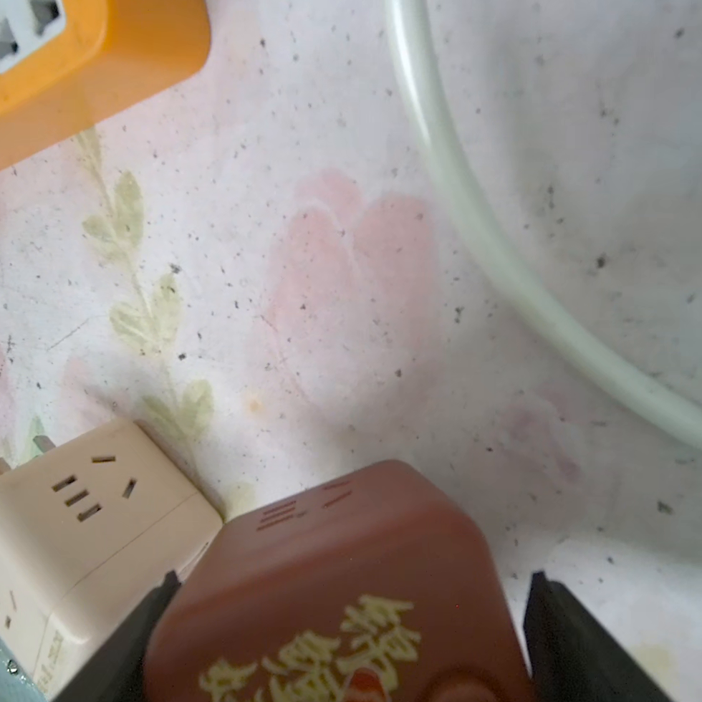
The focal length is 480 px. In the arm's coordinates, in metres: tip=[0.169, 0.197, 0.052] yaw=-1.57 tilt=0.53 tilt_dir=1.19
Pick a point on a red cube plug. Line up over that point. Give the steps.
Red cube plug: at (341, 586)
Going straight down, the gripper lands at: (432, 493)
Error right in the image ≈ 0.008 m (as if seen from straight overhead; perspective puts the point's pixel left of the landing spot)
Error up in the image ≈ 0.025 m (as if seen from straight overhead; perspective puts the point's pixel below the landing spot)
Image right, in the arm's axes = (cos(yaw), sin(yaw)) = (cos(-1.57), sin(-1.57)) = (0.001, -1.000)
Image up, in the arm's axes = (-sin(yaw), cos(yaw)) = (1.000, 0.001)
Move = error right × image right + error up × image up = 0.008 × (0.001, -1.000) + 0.025 × (1.000, 0.001) = (0.025, -0.008) m
New position = tip + move = (0.169, 0.197) + (0.025, -0.008) = (0.194, 0.189) m
Length of the move = √(0.025² + (-0.008)²) = 0.026 m
Lined up already (within 0.02 m)? 0.026 ≥ 0.02, so no
